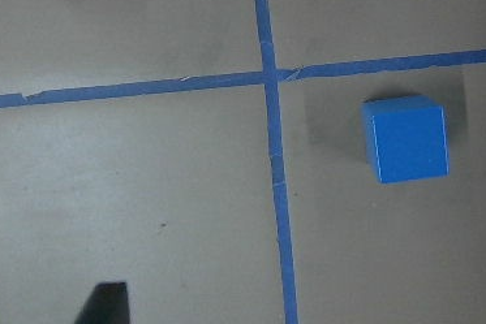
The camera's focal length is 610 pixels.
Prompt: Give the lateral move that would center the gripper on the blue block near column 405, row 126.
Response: To line the gripper up with the blue block near column 405, row 126, it needs to move 0.083 m to the right.

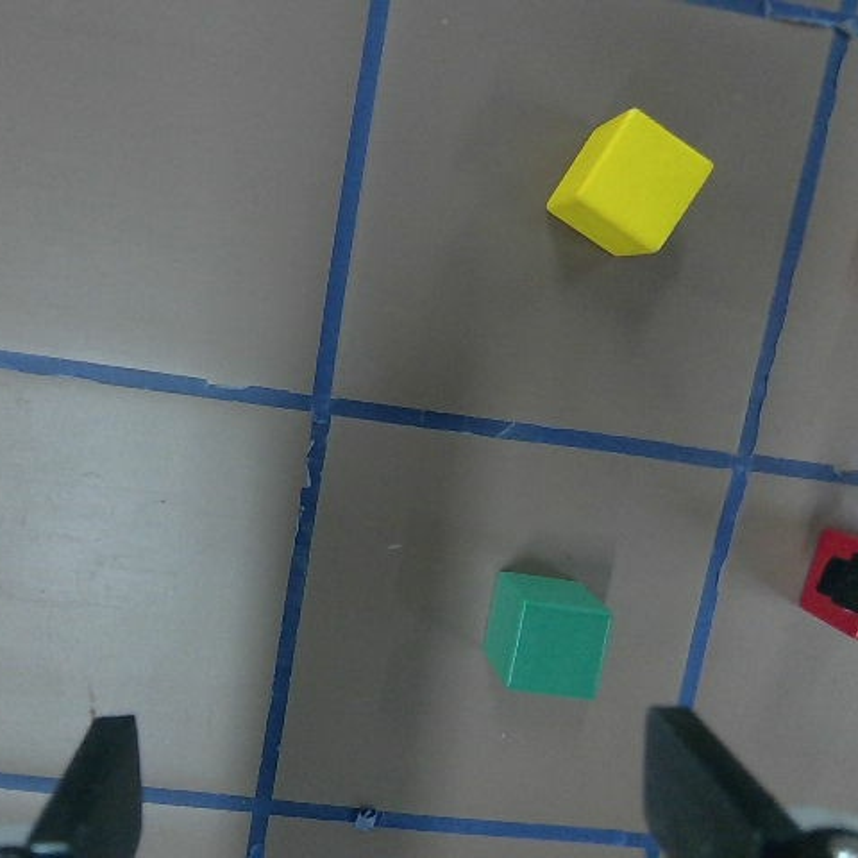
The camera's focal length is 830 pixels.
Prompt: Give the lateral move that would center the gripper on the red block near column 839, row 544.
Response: To line the gripper up with the red block near column 839, row 544, it needs to move 0.281 m to the right.

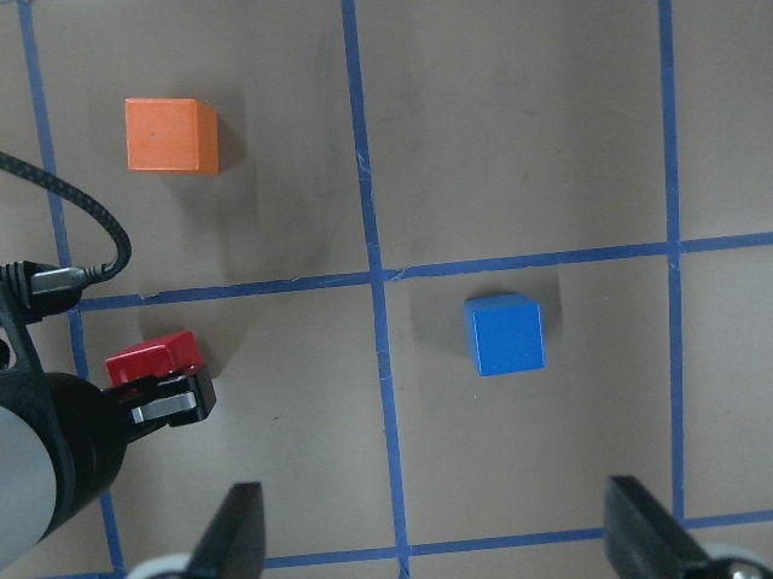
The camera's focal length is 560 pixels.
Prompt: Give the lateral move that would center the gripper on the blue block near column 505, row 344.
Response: To line the gripper up with the blue block near column 505, row 344, it needs to move 0.071 m to the right.

